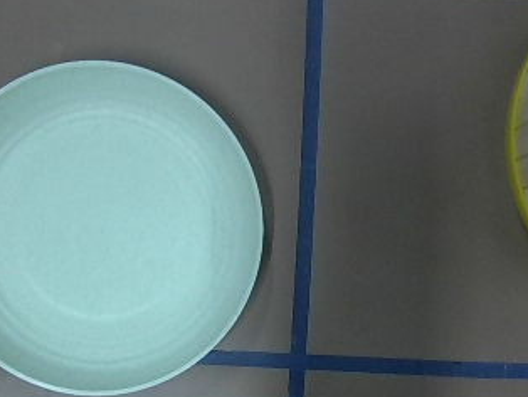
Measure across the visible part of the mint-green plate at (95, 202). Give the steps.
Actual span ~ 19.9 cm
Edges: (95, 61), (95, 394)
Span in the image = 394 - 61 = 333 px
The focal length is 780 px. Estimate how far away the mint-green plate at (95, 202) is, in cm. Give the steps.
Depth = focal length * actual span / span in the image = 780 * 19.9 / 333 = 46.6 cm
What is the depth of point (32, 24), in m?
0.484
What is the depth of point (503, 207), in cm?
48.7
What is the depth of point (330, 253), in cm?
48.8
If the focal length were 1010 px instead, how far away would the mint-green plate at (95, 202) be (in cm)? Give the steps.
Depth = focal length * actual span / span in the image = 1010 * 19.9 / 333 = 60.4 cm
